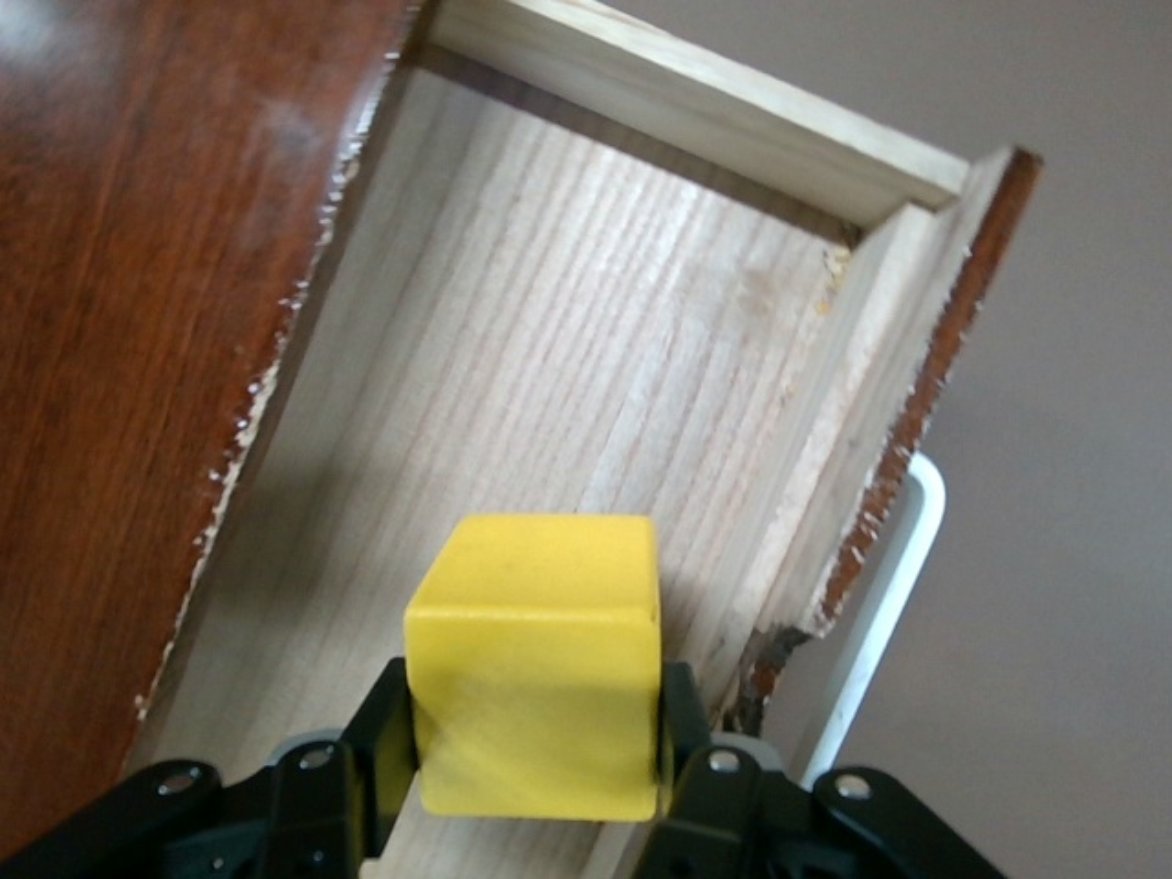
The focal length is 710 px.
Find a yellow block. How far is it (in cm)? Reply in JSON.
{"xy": [535, 661], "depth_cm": 13.5}
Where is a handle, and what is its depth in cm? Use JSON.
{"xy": [883, 614], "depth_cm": 22.7}
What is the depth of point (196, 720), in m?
0.263
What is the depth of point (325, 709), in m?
0.263
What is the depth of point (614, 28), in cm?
20.1
